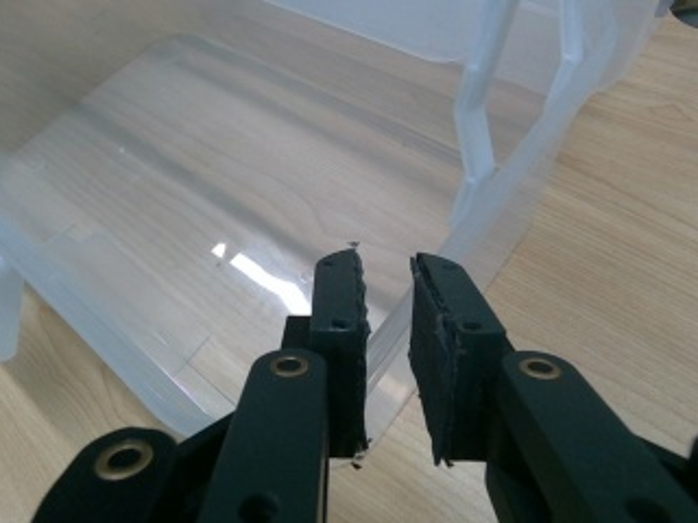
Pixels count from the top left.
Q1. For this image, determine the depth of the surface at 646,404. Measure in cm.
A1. 18.7 centimetres

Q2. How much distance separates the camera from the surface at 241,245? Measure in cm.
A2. 25.3 centimetres

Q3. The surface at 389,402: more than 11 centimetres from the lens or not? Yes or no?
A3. Yes

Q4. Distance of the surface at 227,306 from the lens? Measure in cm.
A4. 23.5 centimetres

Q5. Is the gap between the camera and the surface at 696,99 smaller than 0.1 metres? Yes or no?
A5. No

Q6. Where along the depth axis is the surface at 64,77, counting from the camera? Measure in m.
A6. 0.356 metres

